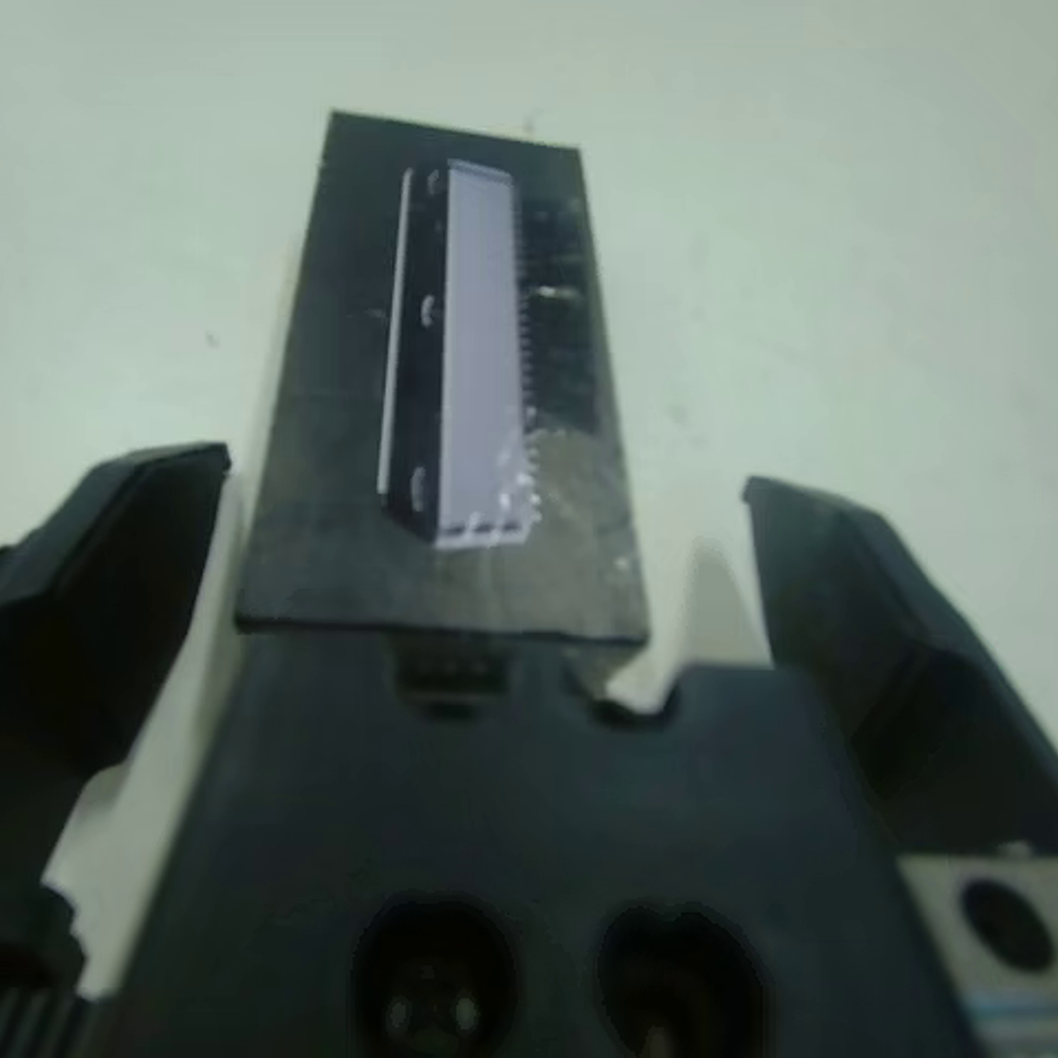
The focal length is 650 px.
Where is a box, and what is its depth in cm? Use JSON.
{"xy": [446, 494], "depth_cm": 9.5}
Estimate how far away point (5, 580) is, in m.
0.07
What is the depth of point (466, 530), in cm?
9.3
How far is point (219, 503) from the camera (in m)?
0.10
